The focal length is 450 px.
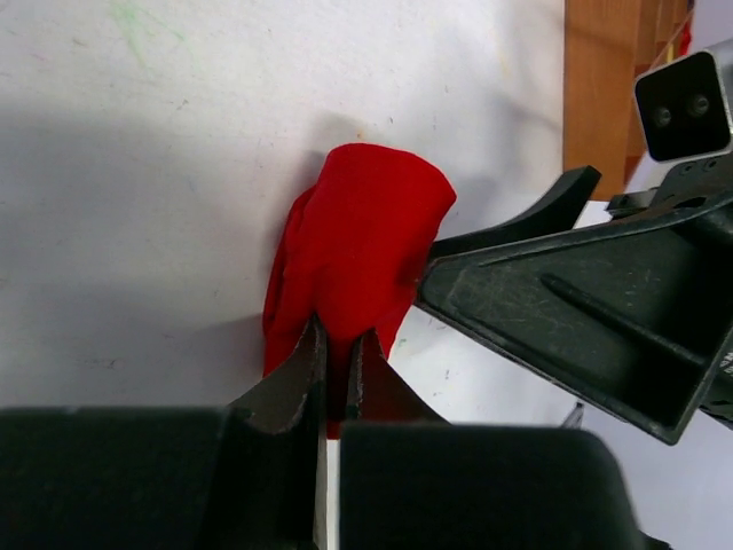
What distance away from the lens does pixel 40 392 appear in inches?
4.15

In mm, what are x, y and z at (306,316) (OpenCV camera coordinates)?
(-18, 12, 136)

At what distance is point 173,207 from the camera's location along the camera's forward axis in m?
0.123

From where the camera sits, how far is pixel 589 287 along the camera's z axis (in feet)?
0.416

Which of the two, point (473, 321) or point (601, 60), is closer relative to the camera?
point (473, 321)

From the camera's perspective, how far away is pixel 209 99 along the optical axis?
0.407ft

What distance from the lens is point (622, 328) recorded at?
12.7 cm

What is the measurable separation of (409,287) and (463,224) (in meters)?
0.136

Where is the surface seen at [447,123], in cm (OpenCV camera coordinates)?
(4.2, -7.9, 22.8)

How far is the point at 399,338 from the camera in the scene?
232mm

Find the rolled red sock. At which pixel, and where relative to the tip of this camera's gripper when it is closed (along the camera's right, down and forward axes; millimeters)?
(357, 246), offset (4, -27, -17)

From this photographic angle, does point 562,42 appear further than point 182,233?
Yes

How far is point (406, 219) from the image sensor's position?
135 millimetres

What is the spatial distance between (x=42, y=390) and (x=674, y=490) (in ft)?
2.687

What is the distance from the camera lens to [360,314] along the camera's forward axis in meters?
0.129

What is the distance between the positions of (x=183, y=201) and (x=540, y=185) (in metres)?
0.307

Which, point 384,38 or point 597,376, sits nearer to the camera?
point 597,376

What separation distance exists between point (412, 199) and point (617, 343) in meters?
0.073
